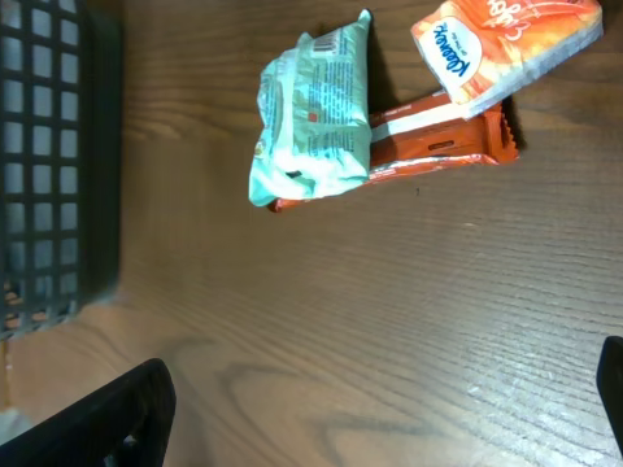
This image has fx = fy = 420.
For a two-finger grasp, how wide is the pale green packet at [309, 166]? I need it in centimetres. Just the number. 6.4
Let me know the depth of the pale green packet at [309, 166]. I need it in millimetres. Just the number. 228
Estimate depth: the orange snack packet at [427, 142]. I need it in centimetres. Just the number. 22.7
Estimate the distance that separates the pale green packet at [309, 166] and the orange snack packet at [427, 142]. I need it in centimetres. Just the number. 6.5
